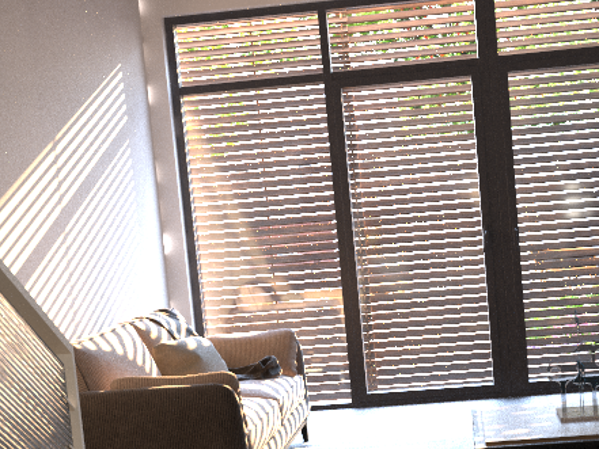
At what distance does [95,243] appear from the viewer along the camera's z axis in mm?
7166

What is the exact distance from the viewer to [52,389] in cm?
341

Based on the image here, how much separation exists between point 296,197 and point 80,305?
2486 millimetres

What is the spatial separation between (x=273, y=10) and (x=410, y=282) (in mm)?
2166

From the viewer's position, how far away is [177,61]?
29.2 feet

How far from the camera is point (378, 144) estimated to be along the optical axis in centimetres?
876

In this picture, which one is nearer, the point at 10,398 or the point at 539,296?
the point at 10,398

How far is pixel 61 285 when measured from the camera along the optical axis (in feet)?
21.3

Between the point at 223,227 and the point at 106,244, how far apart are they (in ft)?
5.42

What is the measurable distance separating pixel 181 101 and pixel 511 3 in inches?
96.3

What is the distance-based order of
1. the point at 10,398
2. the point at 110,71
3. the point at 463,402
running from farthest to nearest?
the point at 463,402 → the point at 110,71 → the point at 10,398

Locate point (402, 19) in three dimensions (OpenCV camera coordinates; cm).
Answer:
(74, -144, 873)

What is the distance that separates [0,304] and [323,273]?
5.79 metres

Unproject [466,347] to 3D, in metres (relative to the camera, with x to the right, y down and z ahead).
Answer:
(1.22, 0.90, 8.69)

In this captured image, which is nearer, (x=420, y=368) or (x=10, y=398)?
(x=10, y=398)

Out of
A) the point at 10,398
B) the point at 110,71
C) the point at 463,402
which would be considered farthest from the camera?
the point at 463,402

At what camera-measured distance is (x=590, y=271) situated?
8.57 metres

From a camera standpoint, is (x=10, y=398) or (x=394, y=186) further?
(x=394, y=186)

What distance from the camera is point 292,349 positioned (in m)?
7.34

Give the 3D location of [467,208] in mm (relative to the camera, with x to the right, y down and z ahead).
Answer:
(1213, -115, 8681)

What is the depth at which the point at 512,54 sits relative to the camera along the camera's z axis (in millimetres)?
8563

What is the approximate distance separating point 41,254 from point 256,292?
2.86m

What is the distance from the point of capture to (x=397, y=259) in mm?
8748
